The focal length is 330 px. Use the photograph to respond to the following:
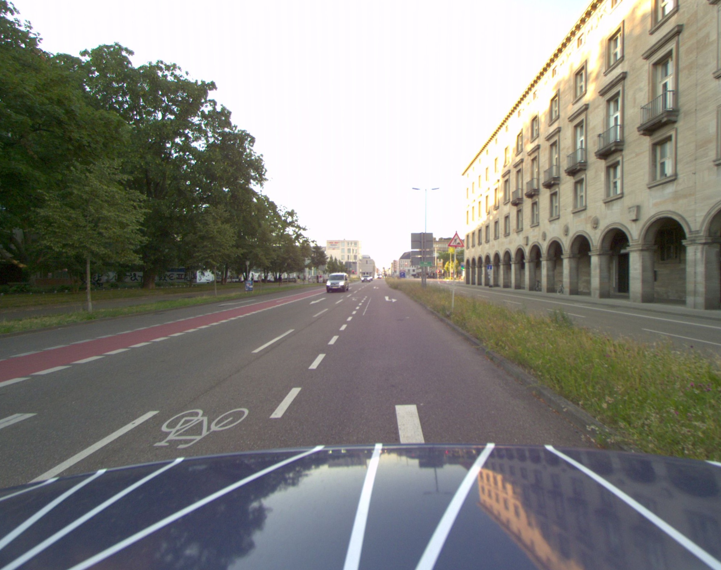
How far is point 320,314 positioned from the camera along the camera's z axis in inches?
579

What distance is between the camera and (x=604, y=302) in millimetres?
19485

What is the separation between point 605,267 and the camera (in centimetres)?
2135

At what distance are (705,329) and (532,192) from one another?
22.7 meters

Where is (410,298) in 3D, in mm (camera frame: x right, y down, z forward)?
(3266, 875, 21070)

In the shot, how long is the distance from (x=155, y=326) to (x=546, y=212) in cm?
3004

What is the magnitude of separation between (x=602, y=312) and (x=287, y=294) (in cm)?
2424

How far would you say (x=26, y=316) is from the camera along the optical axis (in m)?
15.1

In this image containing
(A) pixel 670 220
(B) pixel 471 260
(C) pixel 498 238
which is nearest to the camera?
(A) pixel 670 220

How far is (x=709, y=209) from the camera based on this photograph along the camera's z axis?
13.9m

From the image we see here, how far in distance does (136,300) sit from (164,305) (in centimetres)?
441

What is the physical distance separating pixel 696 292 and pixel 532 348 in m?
15.4

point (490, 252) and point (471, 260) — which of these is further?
point (471, 260)

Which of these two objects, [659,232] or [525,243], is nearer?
[659,232]

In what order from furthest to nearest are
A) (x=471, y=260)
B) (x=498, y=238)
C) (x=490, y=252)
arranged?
(x=471, y=260), (x=490, y=252), (x=498, y=238)

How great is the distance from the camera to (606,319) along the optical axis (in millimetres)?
12609

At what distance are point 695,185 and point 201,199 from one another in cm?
3231

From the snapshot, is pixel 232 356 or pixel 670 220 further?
pixel 670 220

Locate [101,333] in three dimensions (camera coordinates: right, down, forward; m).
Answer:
(-8.39, 1.56, 11.30)

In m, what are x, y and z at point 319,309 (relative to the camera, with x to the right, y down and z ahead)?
(-2.06, 1.21, 17.07)

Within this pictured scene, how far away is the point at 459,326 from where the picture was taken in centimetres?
882

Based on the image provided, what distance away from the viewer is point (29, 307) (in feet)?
55.8

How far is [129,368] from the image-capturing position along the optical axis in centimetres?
671
